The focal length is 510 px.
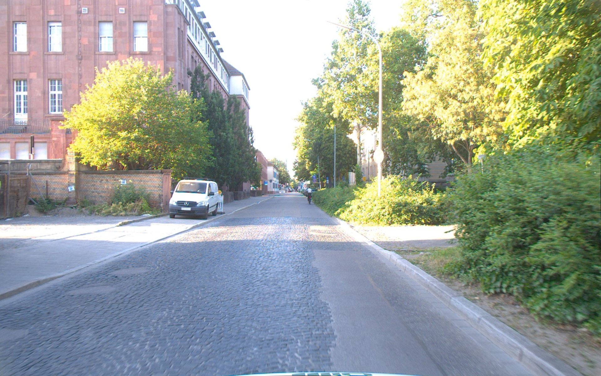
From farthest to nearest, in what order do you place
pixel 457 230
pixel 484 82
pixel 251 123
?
pixel 251 123 > pixel 484 82 > pixel 457 230

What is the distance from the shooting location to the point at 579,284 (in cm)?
529

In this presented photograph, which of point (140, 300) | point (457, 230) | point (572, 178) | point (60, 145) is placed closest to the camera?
point (572, 178)

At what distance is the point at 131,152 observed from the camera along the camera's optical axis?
1063 inches

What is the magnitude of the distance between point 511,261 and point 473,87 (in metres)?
21.5

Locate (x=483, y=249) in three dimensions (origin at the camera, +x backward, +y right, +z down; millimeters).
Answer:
(-7692, 2705, 937)

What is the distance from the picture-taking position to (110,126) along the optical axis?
2713 cm

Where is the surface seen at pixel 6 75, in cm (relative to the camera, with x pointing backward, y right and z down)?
(-3855, -2283, -793)

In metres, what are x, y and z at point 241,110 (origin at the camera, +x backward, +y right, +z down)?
(-69.52, -8.79, -9.81)

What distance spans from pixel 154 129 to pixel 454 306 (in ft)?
76.6

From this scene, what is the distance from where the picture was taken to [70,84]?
1521 inches

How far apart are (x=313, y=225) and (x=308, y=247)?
25.3 ft

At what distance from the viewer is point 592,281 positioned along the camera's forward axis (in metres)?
5.34

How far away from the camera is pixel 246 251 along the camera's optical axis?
1170cm

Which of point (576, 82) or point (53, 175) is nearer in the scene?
point (576, 82)

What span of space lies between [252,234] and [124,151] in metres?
13.4

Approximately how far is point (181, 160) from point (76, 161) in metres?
5.51

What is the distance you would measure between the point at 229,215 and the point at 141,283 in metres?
21.2

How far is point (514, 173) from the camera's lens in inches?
275

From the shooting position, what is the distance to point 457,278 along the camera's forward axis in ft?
26.6

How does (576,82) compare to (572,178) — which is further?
(576,82)

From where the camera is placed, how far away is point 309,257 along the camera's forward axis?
1062 centimetres

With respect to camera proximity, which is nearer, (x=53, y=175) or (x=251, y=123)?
(x=53, y=175)
